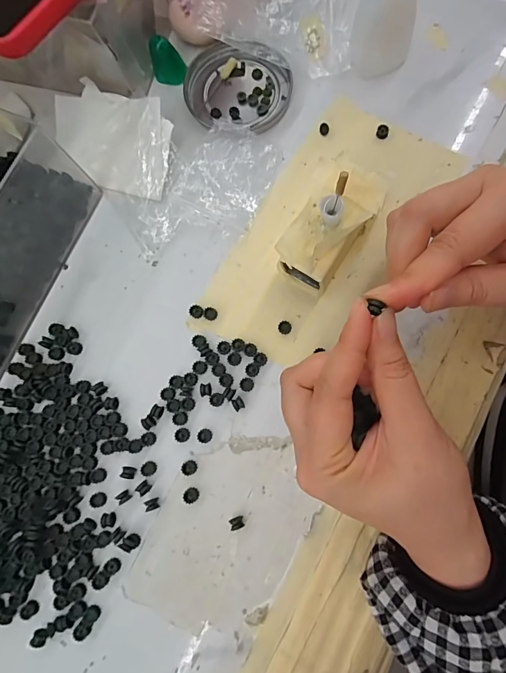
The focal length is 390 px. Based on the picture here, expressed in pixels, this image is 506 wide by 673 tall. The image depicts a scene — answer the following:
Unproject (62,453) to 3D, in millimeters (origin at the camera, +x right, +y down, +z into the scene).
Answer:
(-116, 72, 272)

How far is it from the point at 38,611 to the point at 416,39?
466mm

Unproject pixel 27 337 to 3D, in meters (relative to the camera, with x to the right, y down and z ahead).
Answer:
(-0.147, -0.001, 0.291)

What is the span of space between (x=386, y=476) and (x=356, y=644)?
12.7 cm

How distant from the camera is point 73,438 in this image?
0.894 feet

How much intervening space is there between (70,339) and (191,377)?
0.087m

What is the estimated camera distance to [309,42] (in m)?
0.291

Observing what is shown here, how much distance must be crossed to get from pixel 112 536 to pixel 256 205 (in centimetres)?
23.2

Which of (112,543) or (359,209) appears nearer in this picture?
(359,209)

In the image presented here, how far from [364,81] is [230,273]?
0.178 metres

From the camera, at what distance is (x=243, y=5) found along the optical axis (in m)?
0.290

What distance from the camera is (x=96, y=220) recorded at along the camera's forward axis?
0.984 ft

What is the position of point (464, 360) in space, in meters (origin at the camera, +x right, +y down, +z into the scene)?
(0.139, 0.014, 0.239)

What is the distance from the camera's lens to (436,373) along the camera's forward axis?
0.241 metres

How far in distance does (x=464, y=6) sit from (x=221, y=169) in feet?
0.780

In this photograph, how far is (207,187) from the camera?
0.907 ft

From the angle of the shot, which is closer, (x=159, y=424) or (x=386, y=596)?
(x=386, y=596)

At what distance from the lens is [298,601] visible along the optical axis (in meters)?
0.235

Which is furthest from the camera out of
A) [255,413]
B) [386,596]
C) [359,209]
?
[255,413]

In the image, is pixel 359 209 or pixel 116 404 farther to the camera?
pixel 116 404

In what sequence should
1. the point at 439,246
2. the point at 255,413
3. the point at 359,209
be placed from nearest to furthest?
the point at 439,246, the point at 359,209, the point at 255,413

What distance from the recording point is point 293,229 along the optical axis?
23.7 centimetres

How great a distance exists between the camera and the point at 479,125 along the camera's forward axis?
260 millimetres
